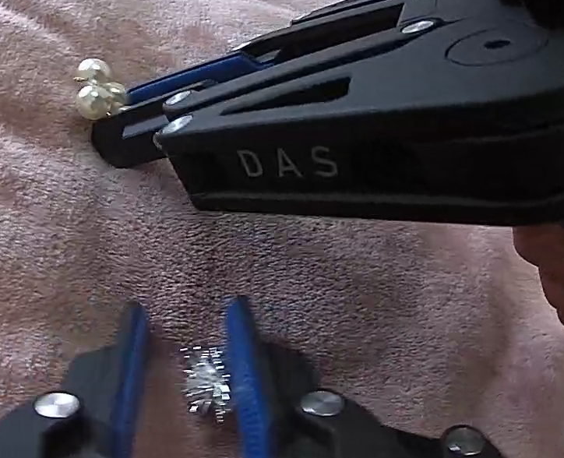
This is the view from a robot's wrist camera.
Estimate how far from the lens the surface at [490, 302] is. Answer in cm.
Roughly 18.5 cm.

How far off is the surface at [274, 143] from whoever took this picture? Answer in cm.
Estimated at 7.9 cm.

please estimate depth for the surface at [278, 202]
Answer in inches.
Looks like 3.4 in.

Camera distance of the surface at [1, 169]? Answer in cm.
11.6 cm or so.

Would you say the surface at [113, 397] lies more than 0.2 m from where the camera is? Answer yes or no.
No

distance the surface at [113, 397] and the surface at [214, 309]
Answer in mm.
Around 48 mm, point to point.

